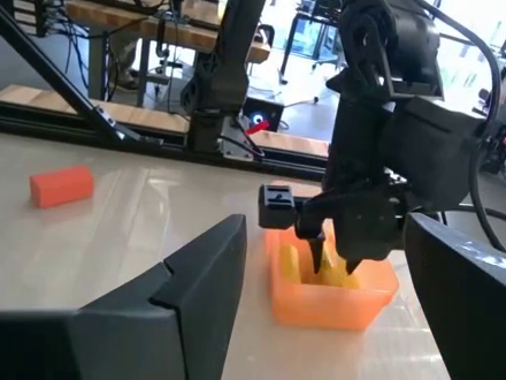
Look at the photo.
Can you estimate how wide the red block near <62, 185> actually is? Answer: 0.039 metres
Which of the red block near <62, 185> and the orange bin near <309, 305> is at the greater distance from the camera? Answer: the red block
